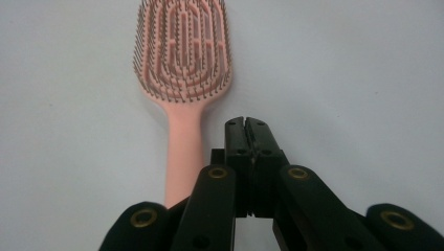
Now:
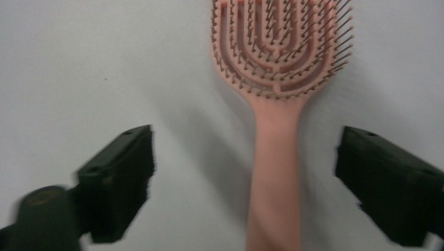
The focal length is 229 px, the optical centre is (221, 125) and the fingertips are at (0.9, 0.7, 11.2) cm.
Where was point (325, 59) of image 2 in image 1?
[220, 77]
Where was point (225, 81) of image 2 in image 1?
[147, 95]
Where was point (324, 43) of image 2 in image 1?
[219, 67]
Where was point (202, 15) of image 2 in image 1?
[134, 56]
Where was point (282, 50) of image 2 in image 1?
[188, 72]
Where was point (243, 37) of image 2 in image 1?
[161, 67]
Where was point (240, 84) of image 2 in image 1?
[157, 95]
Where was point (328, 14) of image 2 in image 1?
[222, 51]
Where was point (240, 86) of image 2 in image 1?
[157, 97]
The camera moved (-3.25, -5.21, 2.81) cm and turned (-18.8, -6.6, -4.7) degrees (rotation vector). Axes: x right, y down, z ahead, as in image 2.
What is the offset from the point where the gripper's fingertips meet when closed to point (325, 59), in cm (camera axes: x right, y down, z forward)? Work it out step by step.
In image 1: (220, 77)
Lens distortion: small
Corrected for the turn = (220, 77) rotated by (18.8, 6.6, 4.7) degrees = (256, -10)
Disparity in x = 256 - 325 = -69 px
Pixels from centre = 256 - 221 = 35 px
Depth = (focal length · move right - pixels from centre · move ahead) / disparity = (229 · (-3.25) - 35 · 2.81) / (-69) = (-744.25 - 98.35) / (-69) = -842.6 / (-69) = 12.2 cm
Right of the camera = (x - centre x) · depth / focal length = (325 - 221) · 12.2 / 229 = 5.5 cm
Down from the camera = (y - centre y) · depth / focal length = (59 - 125) · 12.2 / 229 = -3.5 cm
Offset = (right, down, depth) - fingertips = (5.5, -3.5, 12.2) - (0.9, 0.7, 11.2) = (4.6, -4.2, 1.0) cm
Is that point where the fingertips would close? no
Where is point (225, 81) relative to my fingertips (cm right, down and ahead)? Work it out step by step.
In image 1: (147, 95)
Lens distortion: small
Corrected for the turn = (147, 95) rotated by (18.8, 6.6, 4.7) degrees = (175, 9)
Disparity in y = 9 - 81 = -72 px
Pixels from centre = 9 - 125 = -116 px
Depth = (focal length · move down - pixels from centre · move ahead) / disparity = (229 · (-5.21) - (-116) · 2.81) / (-72) = (-1193.09 - (-325.96)) / (-72) = -867.13 / (-72) = 12.0 cm
Right of the camera = (x - centre x) · depth / focal length = (225 - 221) · 12.0 / 229 = 0.2 cm
Down from the camera = (y - centre y) · depth / focal length = (81 - 125) · 12.0 / 229 = -2.3 cm
Offset = (right, down, depth) - fingertips = (0.2, -2.3, 12.0) - (0.9, 0.7, 11.2) = (-0.7, -3.0, 0.8) cm
Is that point where the fingertips would close? no
